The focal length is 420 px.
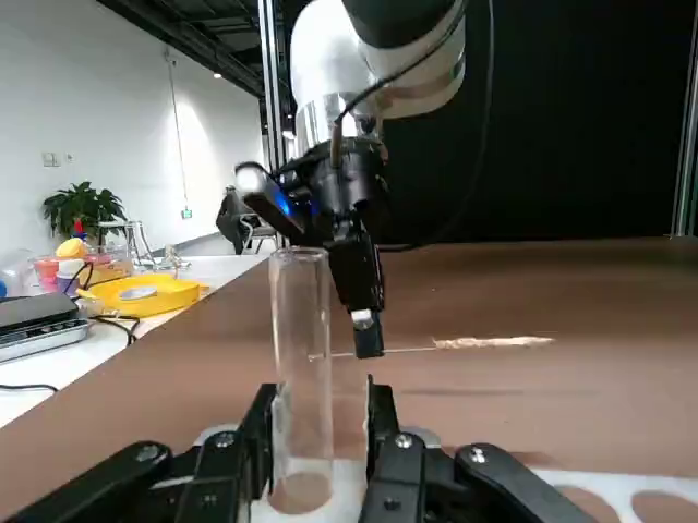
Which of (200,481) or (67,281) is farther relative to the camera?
(67,281)

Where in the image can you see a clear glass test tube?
[300,371]

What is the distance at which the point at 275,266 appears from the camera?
0.418 ft

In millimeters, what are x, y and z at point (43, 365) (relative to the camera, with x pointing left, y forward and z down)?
(385, 525, 123)

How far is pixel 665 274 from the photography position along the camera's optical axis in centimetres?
78.2

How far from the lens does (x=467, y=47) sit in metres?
1.171

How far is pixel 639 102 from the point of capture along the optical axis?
1.137 meters

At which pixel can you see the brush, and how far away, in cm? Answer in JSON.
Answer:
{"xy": [479, 343], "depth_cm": 51.2}

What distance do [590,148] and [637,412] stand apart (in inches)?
41.00

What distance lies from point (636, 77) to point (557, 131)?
23.0 centimetres

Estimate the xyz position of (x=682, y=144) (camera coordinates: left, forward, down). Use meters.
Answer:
(-0.899, 1.139, -0.335)

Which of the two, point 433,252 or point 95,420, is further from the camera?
point 433,252

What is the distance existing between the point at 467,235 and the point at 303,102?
3.234ft

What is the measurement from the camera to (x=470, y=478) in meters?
0.096

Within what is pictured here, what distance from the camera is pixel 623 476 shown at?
0.277 meters

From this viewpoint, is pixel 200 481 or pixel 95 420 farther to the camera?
pixel 95 420

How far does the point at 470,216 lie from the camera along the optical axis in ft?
4.161

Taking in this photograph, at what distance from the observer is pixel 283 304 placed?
0.128m

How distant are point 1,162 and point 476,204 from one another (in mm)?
4175
